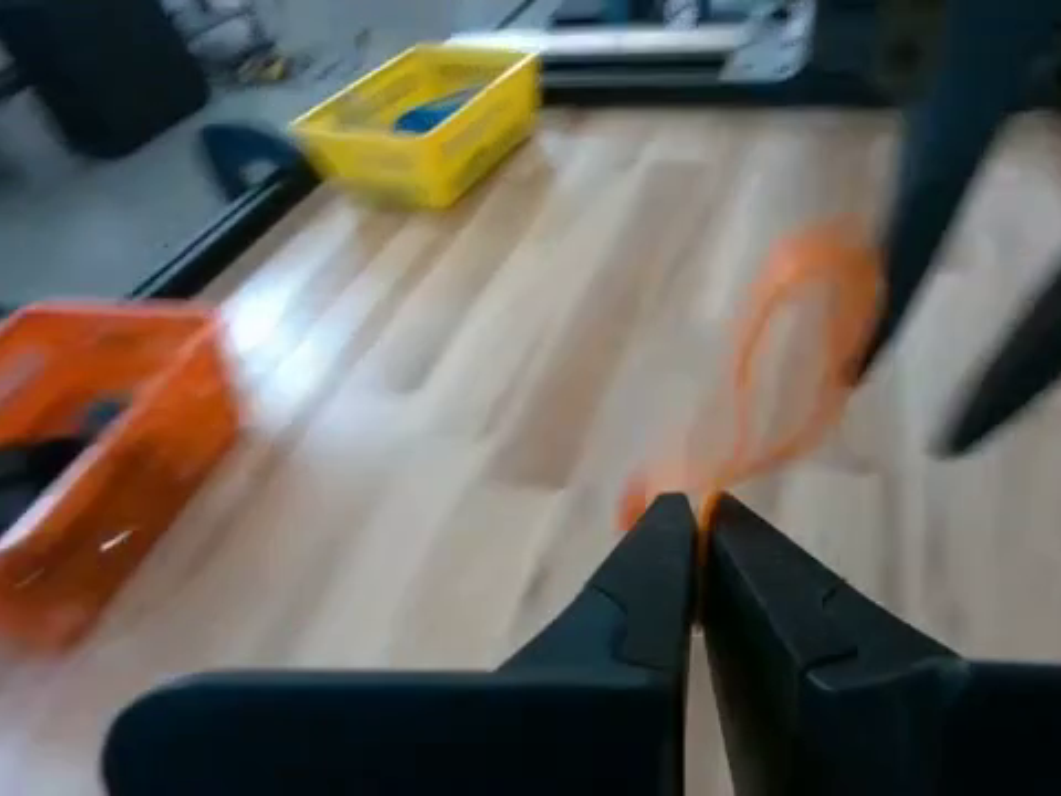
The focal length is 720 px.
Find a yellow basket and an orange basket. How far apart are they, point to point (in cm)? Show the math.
Yellow basket: at (418, 169), depth ≈ 45.0 cm
Orange basket: at (69, 354), depth ≈ 34.0 cm
Difference across the image ≈ 18.4 cm
Depth difference = 45.0 - 34.0 = 11.0 cm
Distance = √(difference across the image² + depth difference²) = √(18.4² + 11.0²) = 21.4 cm
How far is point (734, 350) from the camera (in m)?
0.344
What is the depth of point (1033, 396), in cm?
12.2
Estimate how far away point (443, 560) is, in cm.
27.6
